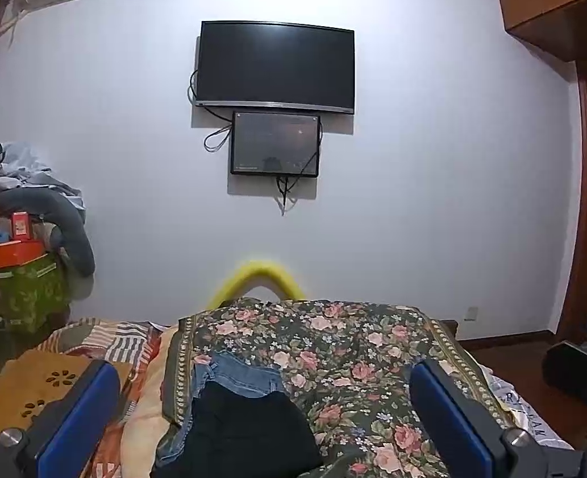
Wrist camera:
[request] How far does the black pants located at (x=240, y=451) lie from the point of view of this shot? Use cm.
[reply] 47 centimetres.
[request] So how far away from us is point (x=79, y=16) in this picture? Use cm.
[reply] 135 centimetres.
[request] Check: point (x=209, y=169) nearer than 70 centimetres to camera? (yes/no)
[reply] No.
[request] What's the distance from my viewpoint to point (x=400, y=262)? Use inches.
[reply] 72 inches.
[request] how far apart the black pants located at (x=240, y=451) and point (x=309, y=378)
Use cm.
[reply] 33 centimetres.
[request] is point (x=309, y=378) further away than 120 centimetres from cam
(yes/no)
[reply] No.
